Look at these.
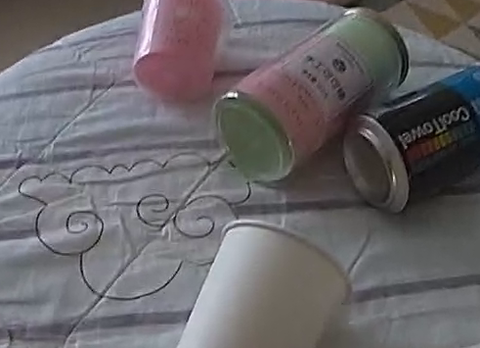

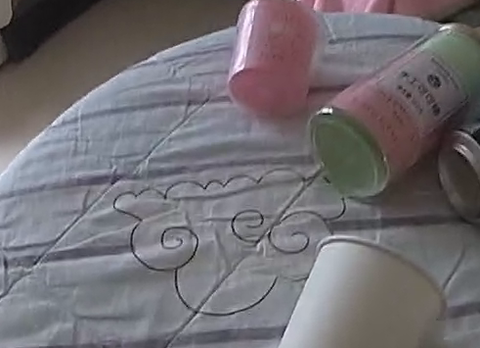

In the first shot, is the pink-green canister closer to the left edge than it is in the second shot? yes
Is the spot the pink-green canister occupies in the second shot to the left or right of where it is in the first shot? right
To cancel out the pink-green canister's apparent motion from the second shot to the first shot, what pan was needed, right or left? left
